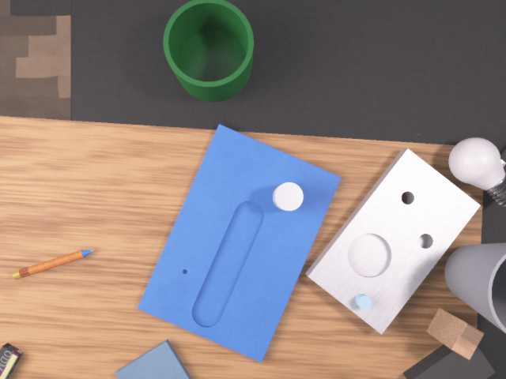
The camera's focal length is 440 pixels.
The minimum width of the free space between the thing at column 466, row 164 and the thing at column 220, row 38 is 0.23 meters.
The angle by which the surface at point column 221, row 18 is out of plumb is 1 deg.
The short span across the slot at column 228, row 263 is 0.03 meters.
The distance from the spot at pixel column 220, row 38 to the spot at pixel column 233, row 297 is 0.28 meters.
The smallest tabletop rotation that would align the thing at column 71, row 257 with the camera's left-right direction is 18 deg.
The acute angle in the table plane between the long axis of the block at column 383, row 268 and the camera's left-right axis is 52 deg.
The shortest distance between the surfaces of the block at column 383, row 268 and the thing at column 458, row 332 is 0.04 meters.
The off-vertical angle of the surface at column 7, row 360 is 90 deg.
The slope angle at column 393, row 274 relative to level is 0 deg.
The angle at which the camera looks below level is 88 deg.
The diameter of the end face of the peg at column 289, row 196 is 0.03 meters.
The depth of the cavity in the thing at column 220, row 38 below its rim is 0.06 meters.
